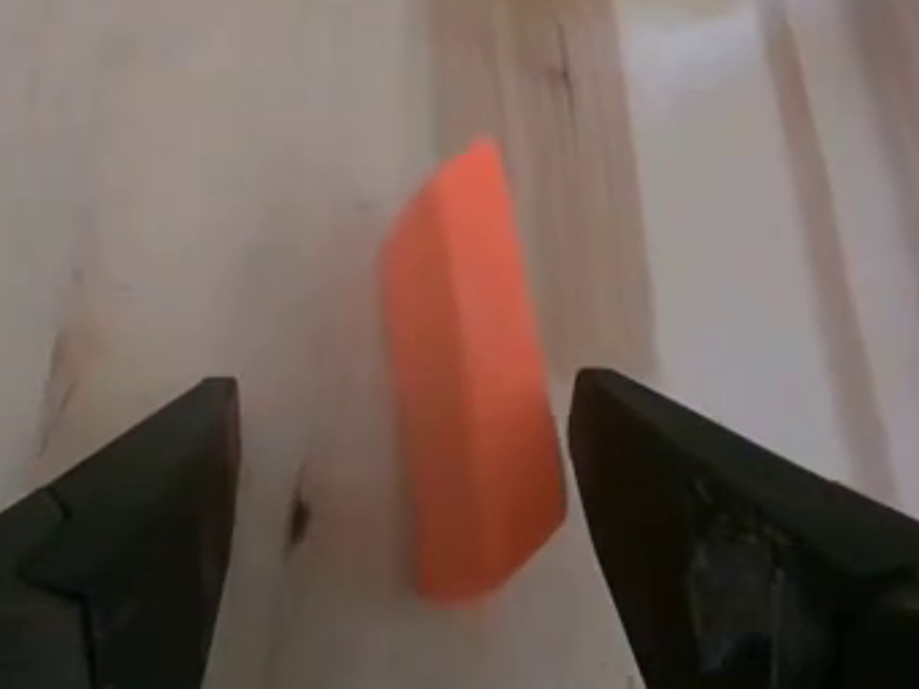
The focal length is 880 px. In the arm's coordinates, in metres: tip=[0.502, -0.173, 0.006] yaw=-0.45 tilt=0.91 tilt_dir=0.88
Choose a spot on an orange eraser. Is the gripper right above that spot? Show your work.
Orange eraser: at (473, 386)
Spot straight below the gripper: (398, 433)
Gap right in the image ≈ 0.005 m
Gap up in the image ≈ 0.003 m
Image right, in the arm's axes = (cos(yaw), sin(yaw)) = (cos(-0.45), sin(-0.45)) = (0.900, -0.435)
Image up, in the arm's axes = (-sin(yaw), cos(yaw)) = (0.435, 0.900)
Move = gap right × image right + gap up × image up = 0.005 × (0.900, -0.435) + 0.003 × (0.435, 0.900) = (0.006, 0.001) m
Goal = tip + move = (0.502, -0.173) + (0.006, 0.001) = (0.508, -0.172) m
Length of the move = √(0.006² + 0.001²) = 0.006 m
Lined up (within 0.02 m)? 0.006 < 0.02, so yes
